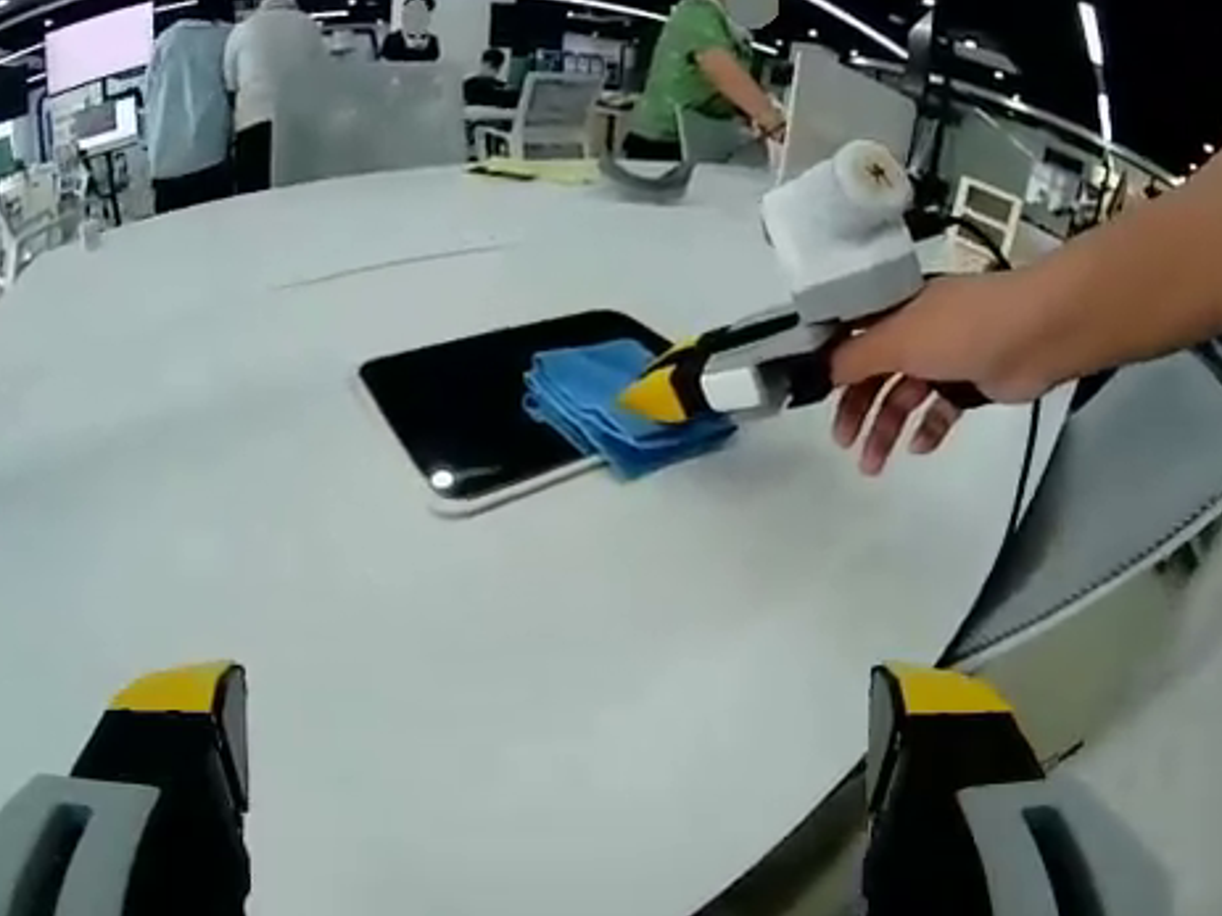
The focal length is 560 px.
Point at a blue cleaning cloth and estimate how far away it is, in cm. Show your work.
Position in the image: (576, 386)
Edges: (553, 351), (681, 460)
Span in pixels = √((681 - 553)² + (460 - 351)²) = 168 px
Physical span ≈ 10.8 cm
Distance from the camera = focal length × physical span / span in pixels = 560 × 10.8 / 168 = 36.0 cm
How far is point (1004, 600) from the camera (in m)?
0.226
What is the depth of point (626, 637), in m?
0.223
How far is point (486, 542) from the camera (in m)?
0.265
